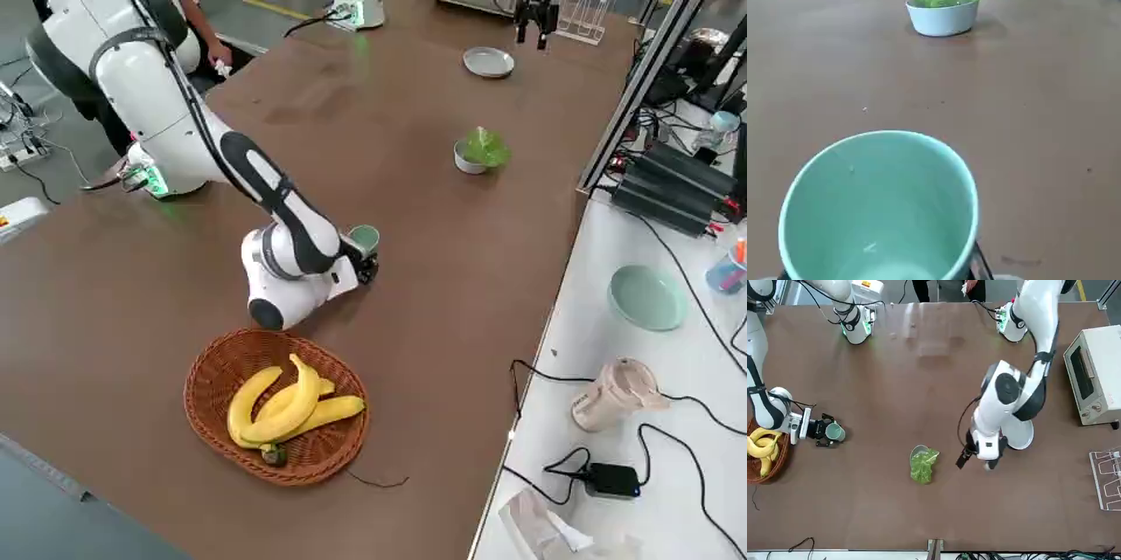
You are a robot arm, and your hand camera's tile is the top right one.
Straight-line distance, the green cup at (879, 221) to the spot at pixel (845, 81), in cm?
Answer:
29.4 cm
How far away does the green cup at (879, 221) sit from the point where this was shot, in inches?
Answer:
6.3 in
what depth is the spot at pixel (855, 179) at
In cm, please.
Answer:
14.6 cm
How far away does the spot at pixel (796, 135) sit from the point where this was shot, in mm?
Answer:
322 mm
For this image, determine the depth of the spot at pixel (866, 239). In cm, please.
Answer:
16.4 cm
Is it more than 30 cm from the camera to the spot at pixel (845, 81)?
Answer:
yes
